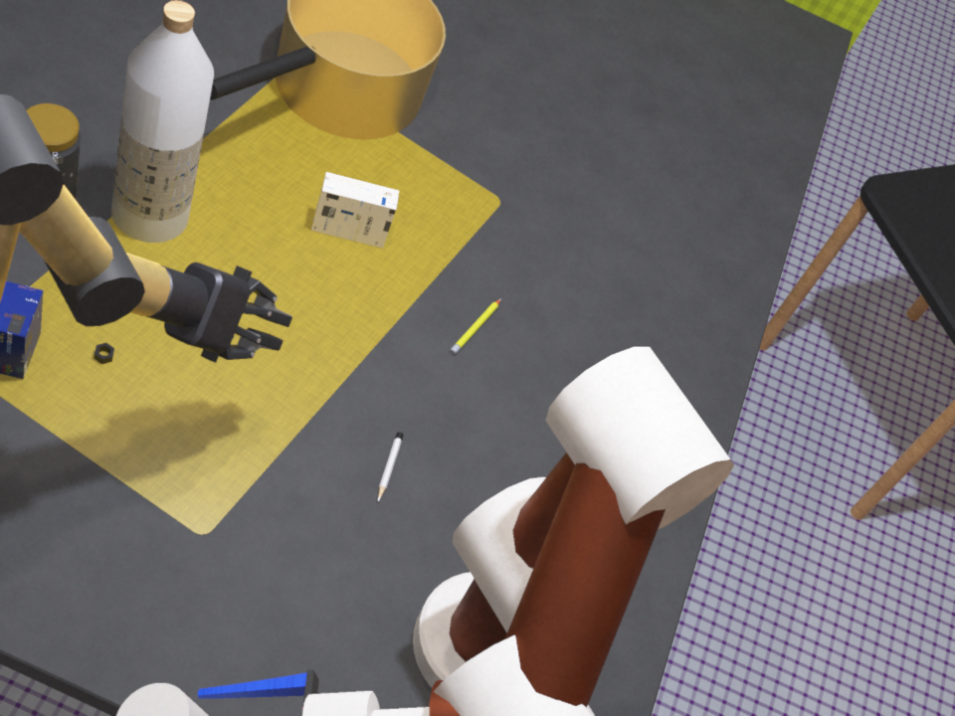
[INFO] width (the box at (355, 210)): 0.09 m
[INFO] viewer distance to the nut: 1.57 m
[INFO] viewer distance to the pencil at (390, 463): 1.58 m
